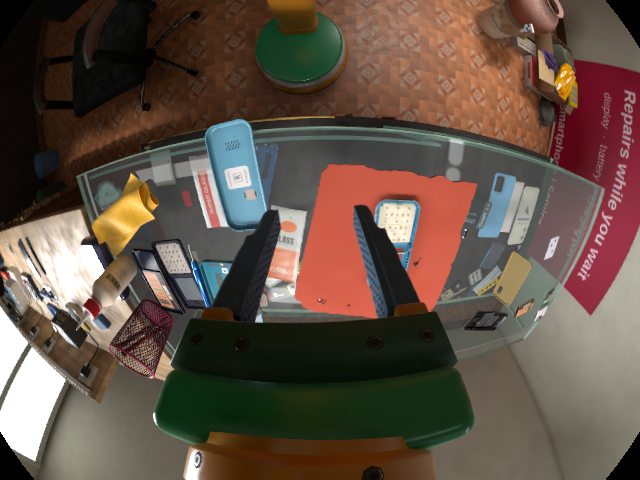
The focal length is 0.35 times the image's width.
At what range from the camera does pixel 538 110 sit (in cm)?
82.2

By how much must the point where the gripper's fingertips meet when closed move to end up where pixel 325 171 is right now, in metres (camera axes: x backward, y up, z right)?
(-0.031, 0.045, 0.008)

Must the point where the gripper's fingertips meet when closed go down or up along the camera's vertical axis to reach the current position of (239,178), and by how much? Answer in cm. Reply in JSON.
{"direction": "up", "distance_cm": 4.2}

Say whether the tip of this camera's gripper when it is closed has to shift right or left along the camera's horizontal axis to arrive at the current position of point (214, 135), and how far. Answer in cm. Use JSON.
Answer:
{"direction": "left", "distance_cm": 9.6}

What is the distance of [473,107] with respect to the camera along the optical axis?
35.56 inches

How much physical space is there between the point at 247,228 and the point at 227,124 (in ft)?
0.350

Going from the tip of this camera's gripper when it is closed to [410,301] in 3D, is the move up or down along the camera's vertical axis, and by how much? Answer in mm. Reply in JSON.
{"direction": "down", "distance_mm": 41}

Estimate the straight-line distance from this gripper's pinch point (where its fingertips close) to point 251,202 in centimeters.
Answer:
8.3

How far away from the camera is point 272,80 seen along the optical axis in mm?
765

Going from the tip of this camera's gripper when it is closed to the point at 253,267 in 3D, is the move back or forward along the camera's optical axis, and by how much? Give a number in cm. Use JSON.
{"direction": "back", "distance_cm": 6.3}

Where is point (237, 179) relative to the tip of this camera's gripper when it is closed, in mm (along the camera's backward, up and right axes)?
(-34, 41, -77)

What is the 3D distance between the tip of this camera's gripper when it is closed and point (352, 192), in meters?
0.060

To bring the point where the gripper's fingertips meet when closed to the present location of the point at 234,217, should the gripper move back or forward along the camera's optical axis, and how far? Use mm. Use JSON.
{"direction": "forward", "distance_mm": 55}

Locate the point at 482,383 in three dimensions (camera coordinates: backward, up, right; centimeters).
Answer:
(-123.8, -118.1, 133.8)

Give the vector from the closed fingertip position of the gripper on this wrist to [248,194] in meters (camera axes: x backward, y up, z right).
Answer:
(-0.042, 0.027, -0.067)

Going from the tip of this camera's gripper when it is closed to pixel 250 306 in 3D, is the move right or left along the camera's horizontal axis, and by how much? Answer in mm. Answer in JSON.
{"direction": "left", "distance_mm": 27}

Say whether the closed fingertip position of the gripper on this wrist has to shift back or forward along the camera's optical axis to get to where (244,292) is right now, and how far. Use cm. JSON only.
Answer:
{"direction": "back", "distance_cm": 7.8}

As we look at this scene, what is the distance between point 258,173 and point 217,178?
43 mm

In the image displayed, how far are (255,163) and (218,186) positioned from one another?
0.045 meters

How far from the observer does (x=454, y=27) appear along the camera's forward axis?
66.0 cm
